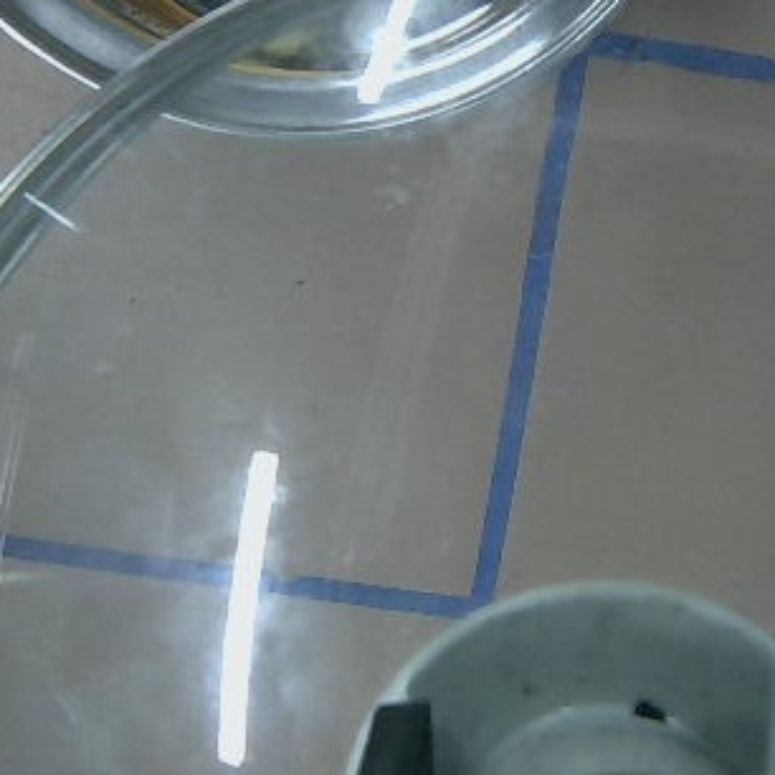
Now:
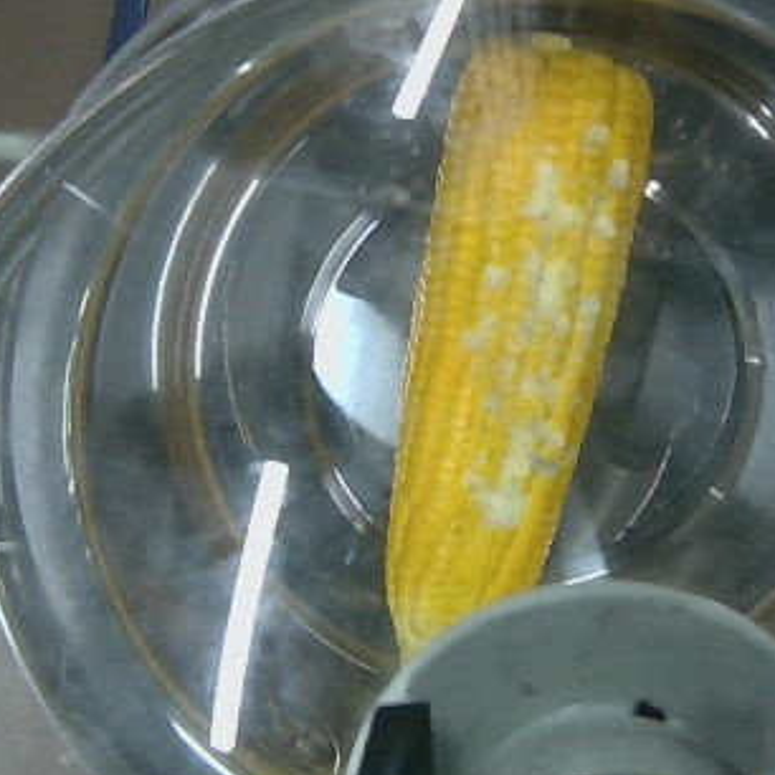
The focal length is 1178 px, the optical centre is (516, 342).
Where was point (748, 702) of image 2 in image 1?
moved
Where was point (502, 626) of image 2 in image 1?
moved
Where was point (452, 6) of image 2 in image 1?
out of view
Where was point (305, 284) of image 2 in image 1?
out of view
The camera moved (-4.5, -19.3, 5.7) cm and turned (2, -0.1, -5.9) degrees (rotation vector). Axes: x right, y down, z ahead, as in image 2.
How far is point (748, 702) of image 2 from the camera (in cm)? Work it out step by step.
Match in image 1: it moved, so can't triangulate
Estimated depth ~ 15.5 cm
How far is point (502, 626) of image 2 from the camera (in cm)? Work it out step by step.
Match in image 1: it moved, so can't triangulate
Estimated depth ~ 16.0 cm
